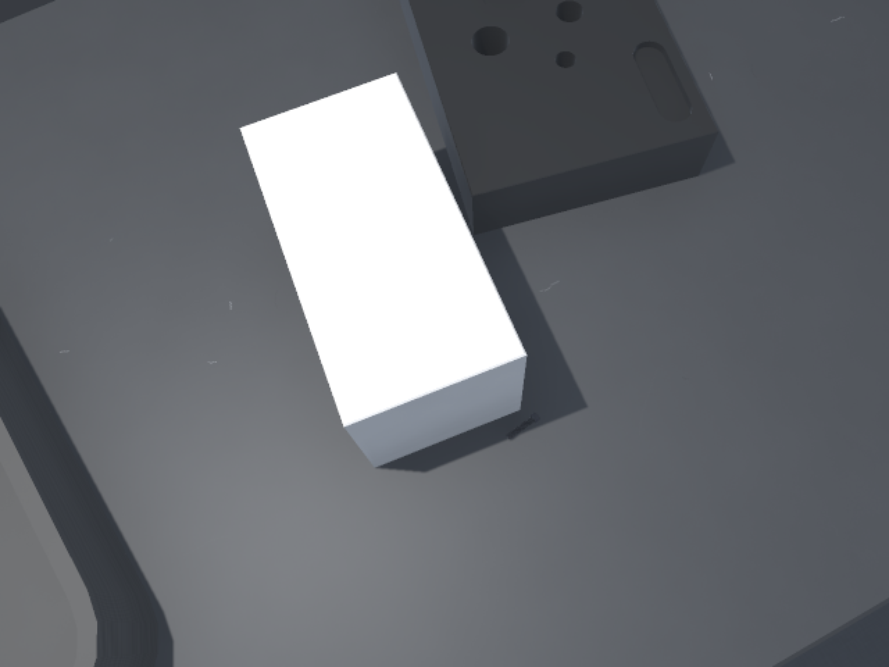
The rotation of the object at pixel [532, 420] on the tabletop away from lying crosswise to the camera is 35 deg.
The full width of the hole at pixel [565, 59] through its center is 11 mm.
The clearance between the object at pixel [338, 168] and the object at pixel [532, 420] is 5 mm.
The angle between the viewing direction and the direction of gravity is 22 deg.
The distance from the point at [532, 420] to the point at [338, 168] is 144 mm.
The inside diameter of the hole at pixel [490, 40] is 20 mm.
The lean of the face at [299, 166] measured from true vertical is 90 deg.
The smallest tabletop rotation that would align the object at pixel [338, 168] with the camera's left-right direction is 69 deg.
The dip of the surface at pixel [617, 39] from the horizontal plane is 0 deg.
